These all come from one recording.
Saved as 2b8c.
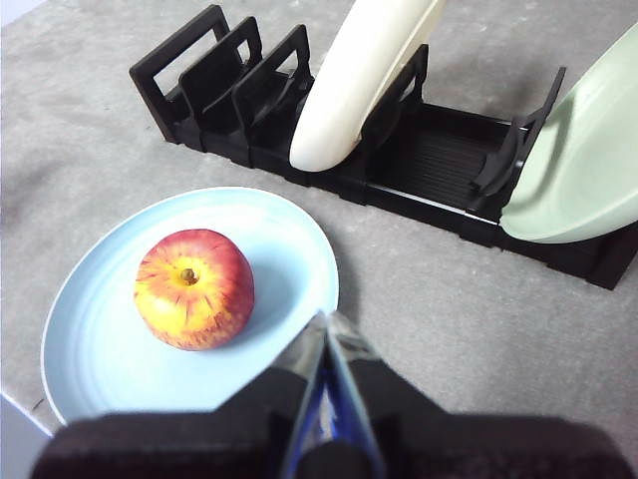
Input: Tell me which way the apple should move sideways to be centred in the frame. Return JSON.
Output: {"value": "right"}
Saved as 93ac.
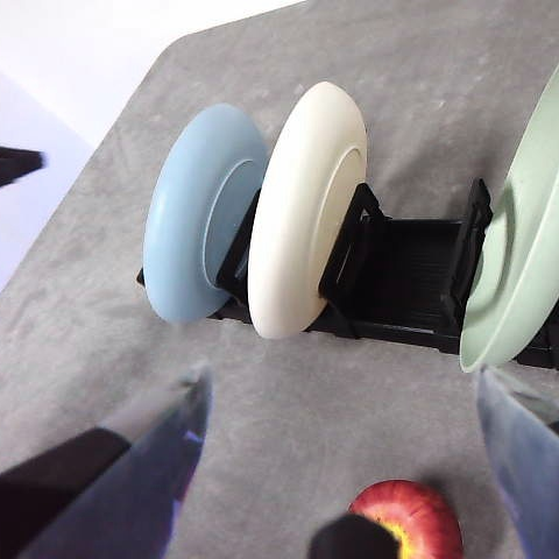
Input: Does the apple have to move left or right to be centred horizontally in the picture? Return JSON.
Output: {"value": "left"}
